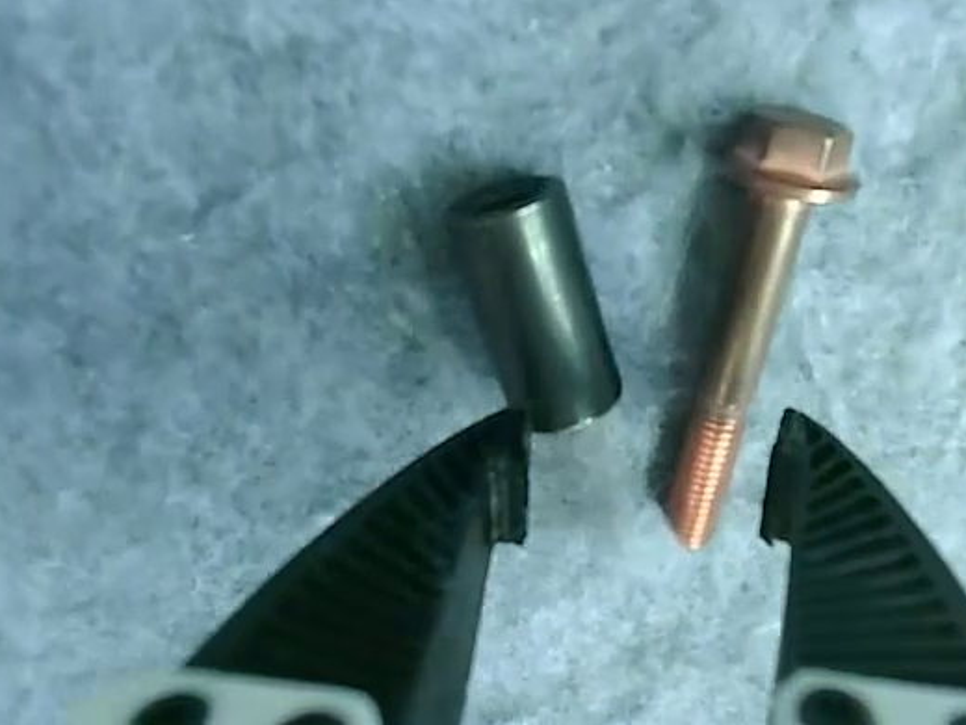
To move the view from the copper bolt at column 792, row 157 over to the dark metal cylindrical sleeve at column 517, row 237, should the camera pan left or right?
left

For a person standing opposite the camera and facing it, which side of the copper bolt at column 792, row 157 is the dark metal cylindrical sleeve at column 517, row 237 on from their point of view, right or left?
right

